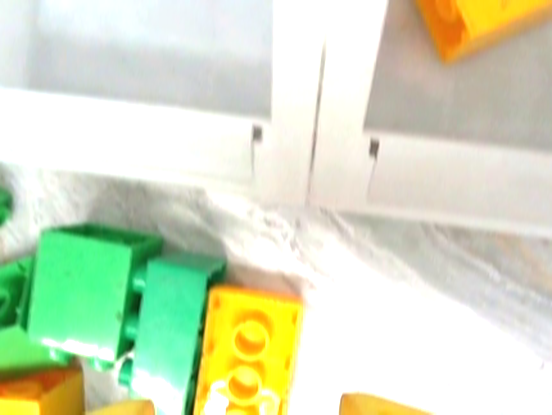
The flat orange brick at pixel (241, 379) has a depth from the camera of 17.3 cm.
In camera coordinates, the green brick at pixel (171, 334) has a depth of 15.1 cm.
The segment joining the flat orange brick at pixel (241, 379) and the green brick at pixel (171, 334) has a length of 3.7 cm.
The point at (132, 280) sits 15.3 cm from the camera.
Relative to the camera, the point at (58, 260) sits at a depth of 15.4 cm.
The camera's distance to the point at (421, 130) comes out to 17.0 cm.
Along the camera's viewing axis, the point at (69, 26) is 18.2 cm out.
